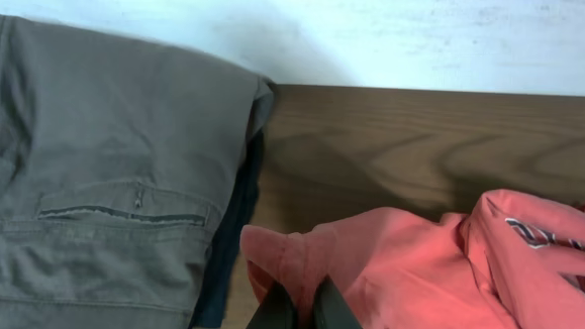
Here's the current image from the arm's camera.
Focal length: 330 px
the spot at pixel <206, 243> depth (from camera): 0.241 metres
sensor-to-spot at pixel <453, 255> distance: 0.297 metres
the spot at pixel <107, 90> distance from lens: 0.279 metres
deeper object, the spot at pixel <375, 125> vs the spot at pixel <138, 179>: the spot at pixel <375, 125>
